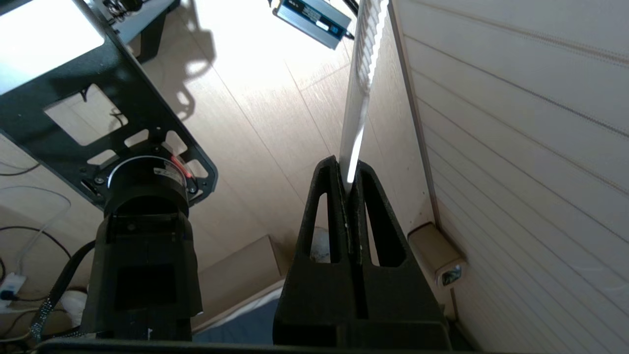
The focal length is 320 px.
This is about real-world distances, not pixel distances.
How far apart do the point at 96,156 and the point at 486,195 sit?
107.3cm

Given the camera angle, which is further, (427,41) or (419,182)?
(419,182)

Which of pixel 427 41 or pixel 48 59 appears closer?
pixel 48 59

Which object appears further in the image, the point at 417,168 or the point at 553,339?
the point at 417,168

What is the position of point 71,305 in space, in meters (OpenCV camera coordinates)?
(-1.035, 0.557, 1.327)

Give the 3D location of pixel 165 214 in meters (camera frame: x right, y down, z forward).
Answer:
(-0.157, 0.042, 0.330)

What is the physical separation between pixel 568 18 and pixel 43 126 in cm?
74.8

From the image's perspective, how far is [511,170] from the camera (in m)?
0.85

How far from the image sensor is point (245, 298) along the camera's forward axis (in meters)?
1.23

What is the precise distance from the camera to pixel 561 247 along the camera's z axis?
0.81m

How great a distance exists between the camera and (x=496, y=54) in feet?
2.26

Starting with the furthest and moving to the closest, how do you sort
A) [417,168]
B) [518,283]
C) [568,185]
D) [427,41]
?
[417,168]
[518,283]
[427,41]
[568,185]

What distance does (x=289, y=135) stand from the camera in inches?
46.53

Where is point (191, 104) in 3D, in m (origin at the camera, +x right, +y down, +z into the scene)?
(-0.400, -0.226, 1.025)

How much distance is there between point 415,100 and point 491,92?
0.44 meters

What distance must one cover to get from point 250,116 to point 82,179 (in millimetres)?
740

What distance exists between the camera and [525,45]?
0.60 meters

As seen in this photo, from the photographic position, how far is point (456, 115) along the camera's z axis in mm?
972

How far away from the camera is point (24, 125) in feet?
1.11

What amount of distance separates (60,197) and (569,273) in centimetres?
159.3

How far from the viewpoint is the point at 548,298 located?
3.286ft

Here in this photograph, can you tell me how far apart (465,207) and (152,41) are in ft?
3.93

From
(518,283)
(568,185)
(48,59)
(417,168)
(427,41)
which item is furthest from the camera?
(417,168)
